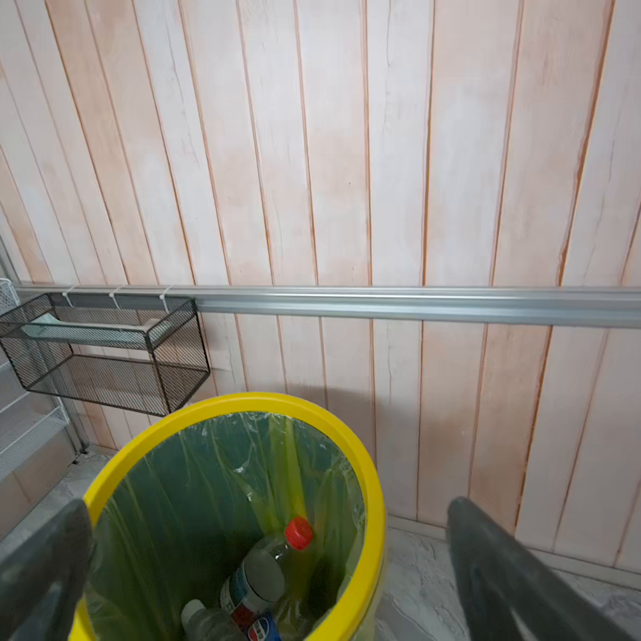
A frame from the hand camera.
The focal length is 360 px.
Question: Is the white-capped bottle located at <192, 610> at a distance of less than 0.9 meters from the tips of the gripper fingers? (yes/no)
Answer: yes

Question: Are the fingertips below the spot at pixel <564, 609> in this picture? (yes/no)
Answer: no

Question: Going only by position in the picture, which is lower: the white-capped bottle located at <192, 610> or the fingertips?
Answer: the white-capped bottle located at <192, 610>

